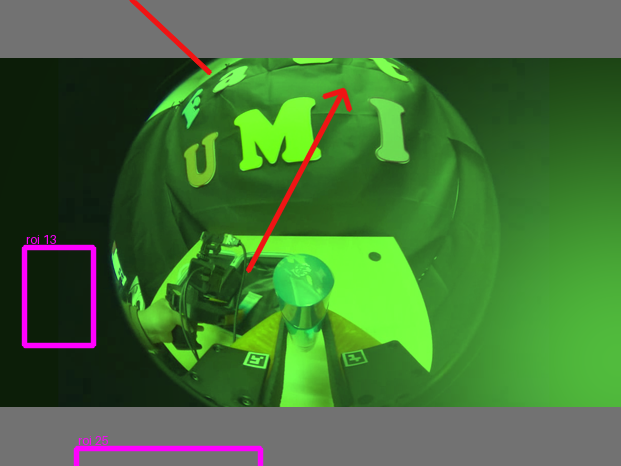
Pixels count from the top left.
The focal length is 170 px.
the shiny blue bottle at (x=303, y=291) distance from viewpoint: 7.9 centimeters
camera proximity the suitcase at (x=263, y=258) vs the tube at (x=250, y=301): the tube
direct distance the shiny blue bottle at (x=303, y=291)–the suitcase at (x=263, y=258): 52.9 centimeters
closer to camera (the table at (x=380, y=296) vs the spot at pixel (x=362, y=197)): the table at (x=380, y=296)
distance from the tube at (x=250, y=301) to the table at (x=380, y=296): 39.5 centimeters
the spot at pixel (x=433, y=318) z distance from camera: 72.2 centimeters
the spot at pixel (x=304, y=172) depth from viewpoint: 65.8 centimeters
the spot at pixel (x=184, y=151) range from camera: 64.0 centimeters
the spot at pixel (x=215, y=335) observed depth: 34.8 centimeters
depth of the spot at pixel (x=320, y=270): 8.9 centimeters
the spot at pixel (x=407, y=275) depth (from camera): 51.5 centimeters
